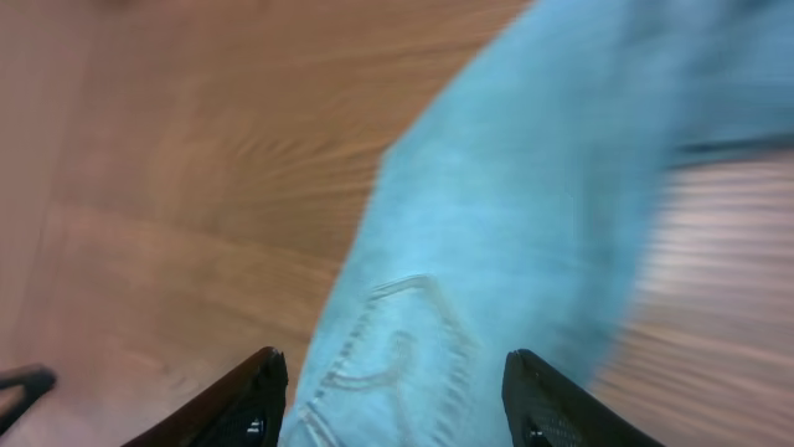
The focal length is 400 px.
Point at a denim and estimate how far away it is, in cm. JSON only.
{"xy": [622, 91], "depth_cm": 24.3}
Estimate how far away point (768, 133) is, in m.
0.24
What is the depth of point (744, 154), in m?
0.24
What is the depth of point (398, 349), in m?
0.29
